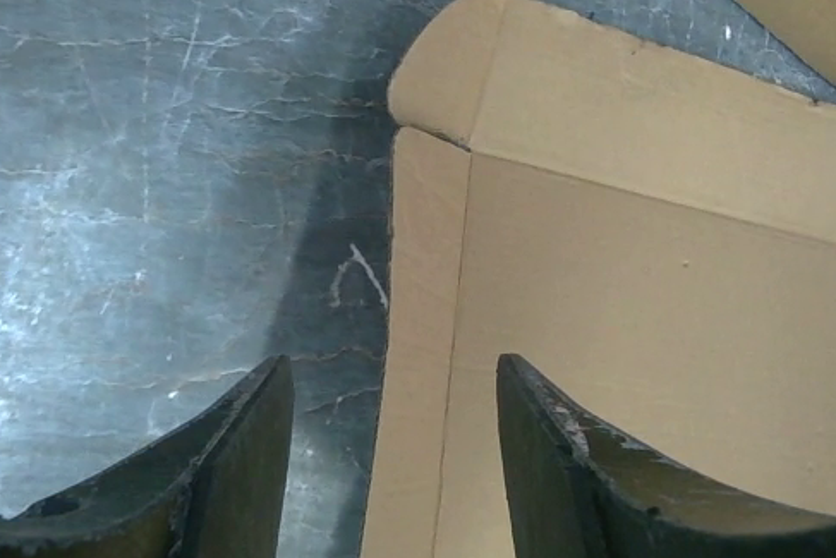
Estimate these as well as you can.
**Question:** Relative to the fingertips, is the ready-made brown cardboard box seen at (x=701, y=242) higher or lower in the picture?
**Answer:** The ready-made brown cardboard box seen at (x=701, y=242) is higher in the picture.

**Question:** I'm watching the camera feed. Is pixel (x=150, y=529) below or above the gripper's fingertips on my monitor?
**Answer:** Pixel (x=150, y=529) appears below the gripper's fingertips in the photo.

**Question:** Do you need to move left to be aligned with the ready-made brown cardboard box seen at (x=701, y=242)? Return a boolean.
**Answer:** False

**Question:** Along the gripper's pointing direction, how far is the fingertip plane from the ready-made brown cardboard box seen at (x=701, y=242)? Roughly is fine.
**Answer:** About 0.13 m, forward only.

